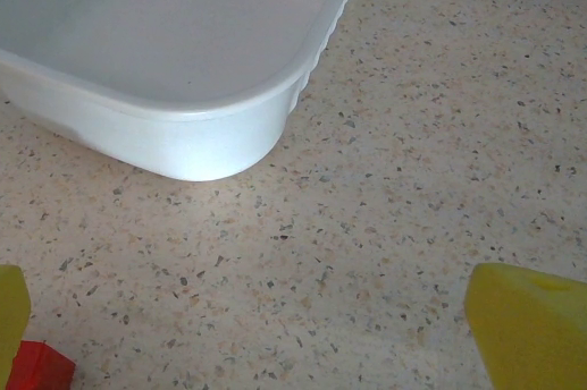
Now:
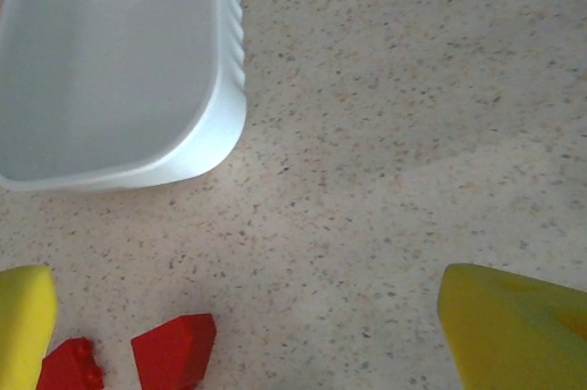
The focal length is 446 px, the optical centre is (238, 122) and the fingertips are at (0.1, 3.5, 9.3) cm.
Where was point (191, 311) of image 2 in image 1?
[51, 343]
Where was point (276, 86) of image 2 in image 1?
[319, 142]
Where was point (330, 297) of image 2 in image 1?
out of view
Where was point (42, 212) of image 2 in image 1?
out of view
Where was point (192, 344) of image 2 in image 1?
out of view
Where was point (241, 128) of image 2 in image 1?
[257, 159]
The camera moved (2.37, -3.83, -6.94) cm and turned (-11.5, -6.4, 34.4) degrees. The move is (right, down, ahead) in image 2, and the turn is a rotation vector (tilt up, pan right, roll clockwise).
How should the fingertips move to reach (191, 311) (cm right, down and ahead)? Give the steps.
Match in image 1: (51, 343)
Lens distortion: small
Without the rotation = (51, 343) rotated by (11.5, 6.4, -34.4) degrees = (232, 285)
Disparity in x = 232 - 191 = 41 px
Pixels from centre = 232 - 238 = -6 px
Depth = (focal length * move right - pixels from centre * move ahead) / disparity = (446 * 2.37 - (-6) * (-6.94)) / 41 = (1057.02 - 41.64) / 41 = 1015.38 / 41 = 24.8 cm
Right of the camera = (x - centre x) * depth / focal length = (191 - 238) * 24.8 / 446 = -2.6 cm
Down from the camera = (y - centre y) * depth / focal length = (311 - 122) * 24.8 / 446 = 10.5 cm
From the fingertips = (right, down, depth) - fingertips = (-2.6, 10.5, 24.8) - (0.1, 3.5, 9.3) = (-2.7, 7.0, 15.5) cm
Between the fingers? no
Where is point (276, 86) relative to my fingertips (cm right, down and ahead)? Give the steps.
Match in image 1: (319, 142)
Lens distortion: small
Without the rotation = (319, 142) rotated by (11.5, 6.4, -34.4) degrees = (341, -11)
Disparity in y = -11 - 86 = -97 px
Pixels from centre = -11 - 122 = -133 px
Depth = (focal length * move down - pixels from centre * move ahead) / disparity = (446 * (-3.83) - (-133) * (-6.94)) / (-97) = (-1708.18 - 923.02) / (-97) = -2631.2 / (-97) = 27.1 cm
Right of the camera = (x - centre x) * depth / focal length = (276 - 238) * 27.1 / 446 = 2.3 cm
Down from the camera = (y - centre y) * depth / focal length = (86 - 122) * 27.1 / 446 = -2.2 cm
From the fingertips = (right, down, depth) - fingertips = (2.3, -2.2, 27.1) - (0.1, 3.5, 9.3) = (2.2, -5.7, 17.8) cm
Between the fingers? no
